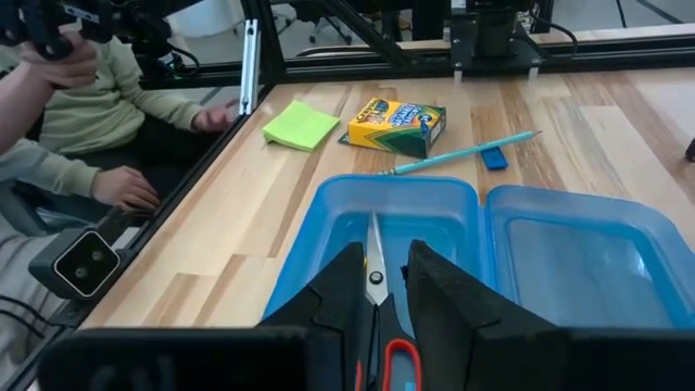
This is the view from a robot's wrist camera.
- Figure out whether the surface at 211,35 or the surface at 509,172 is nearer the camera.
(A) the surface at 211,35 (B) the surface at 509,172
- B
- Camera-to-surface at 607,302 range?
(A) 24.3 cm (B) 52.4 cm (C) 35.7 cm
- A
- From where this photo was taken, how far away is the surface at 614,165?
(A) 35.1 cm (B) 7.3 cm (C) 12.3 cm (D) 20.8 cm
- A
- Where along the depth axis is the surface at 196,179, counting from the camera?
(A) 42.4 cm (B) 134.2 cm (C) 62.3 cm (D) 91.4 cm
- A
- Of the two, the surface at 42,167 and the surface at 229,312, which is closest to the camera?
(A) the surface at 42,167 (B) the surface at 229,312
- B
